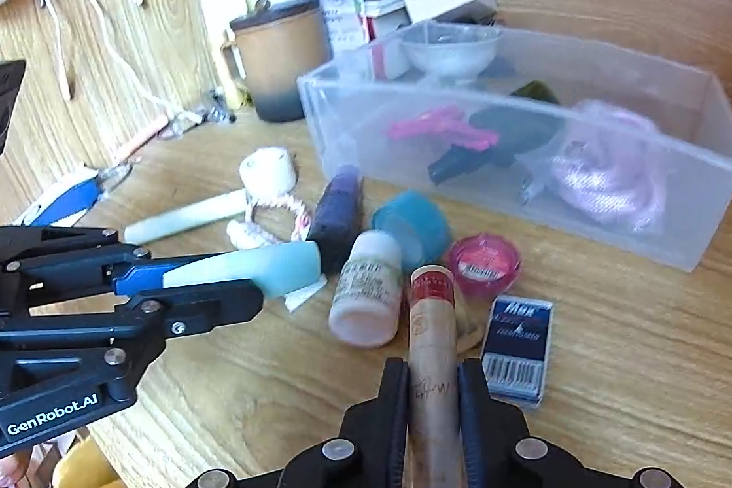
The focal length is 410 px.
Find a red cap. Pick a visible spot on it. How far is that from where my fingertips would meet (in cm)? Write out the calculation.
Where the fingertips would meet: pixel (430, 385), depth ~ 12.9 cm
Red cap: pixel (432, 284), depth ~ 13.7 cm
Forward = object depth - fingertip depth = 13.7 - 12.9 = 0.8 cm
Right of the fingertips ~ 0.1 cm
Down from the fingertips ~ -3.3 cm
Straight-line distance = sqrt(forward**2 + right**2 + down**2) = sqrt(0.8**2 + 0.1**2 + (-3.3)**2) = 3.4 cm
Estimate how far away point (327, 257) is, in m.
0.197
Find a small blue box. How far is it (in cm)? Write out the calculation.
Pixel: (518, 349)
Opposite edges: (483, 346), (548, 355)
Size in pixels = sqrt((548 - 483)**2 + (355 - 346)**2) = 66 px
Actual size ~ 2.7 cm
Depth = focal length * actual size / size in pixels = 410 * 2.7 / 66 = 16.8 cm
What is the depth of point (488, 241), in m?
0.201
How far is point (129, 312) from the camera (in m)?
0.110
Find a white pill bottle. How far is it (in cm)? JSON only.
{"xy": [367, 297], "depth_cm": 16.5}
